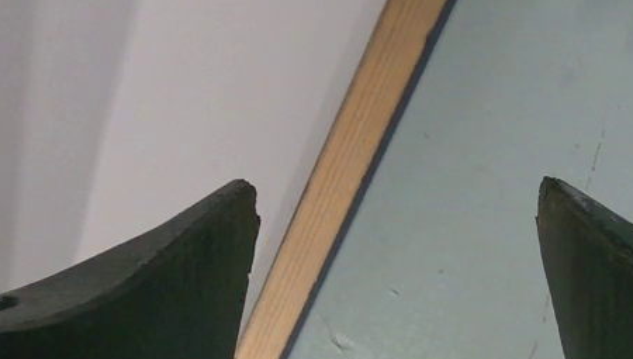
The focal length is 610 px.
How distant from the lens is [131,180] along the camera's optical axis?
24.5 centimetres

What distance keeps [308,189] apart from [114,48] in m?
0.092

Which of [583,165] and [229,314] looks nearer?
[229,314]

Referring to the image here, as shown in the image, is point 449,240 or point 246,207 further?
point 449,240

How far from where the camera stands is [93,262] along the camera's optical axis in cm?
10.1

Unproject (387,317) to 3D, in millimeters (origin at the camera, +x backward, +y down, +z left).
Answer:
(-218, 49, -26)

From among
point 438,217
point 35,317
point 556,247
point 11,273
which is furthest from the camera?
point 11,273

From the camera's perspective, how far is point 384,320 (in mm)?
219

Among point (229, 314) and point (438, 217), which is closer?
point (229, 314)

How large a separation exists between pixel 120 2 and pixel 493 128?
14.0 centimetres

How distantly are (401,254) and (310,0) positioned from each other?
0.090m

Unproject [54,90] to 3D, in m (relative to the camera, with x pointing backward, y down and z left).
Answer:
(-0.248, -0.035, 0.101)

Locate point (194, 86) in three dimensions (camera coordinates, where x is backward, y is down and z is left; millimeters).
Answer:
(-221, -33, 42)

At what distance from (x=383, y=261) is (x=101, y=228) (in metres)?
0.118

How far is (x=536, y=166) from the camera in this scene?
181mm

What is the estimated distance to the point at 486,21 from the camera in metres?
0.174

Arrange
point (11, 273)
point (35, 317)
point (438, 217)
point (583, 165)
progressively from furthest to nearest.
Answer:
point (11, 273) > point (438, 217) > point (583, 165) > point (35, 317)

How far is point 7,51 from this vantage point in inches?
9.90

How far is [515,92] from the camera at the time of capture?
17.7 cm

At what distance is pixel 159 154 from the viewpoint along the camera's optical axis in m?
0.236

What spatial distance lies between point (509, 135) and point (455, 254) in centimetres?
4.5

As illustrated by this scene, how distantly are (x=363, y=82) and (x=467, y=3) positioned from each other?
1.55 inches

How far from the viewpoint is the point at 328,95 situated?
20.1cm
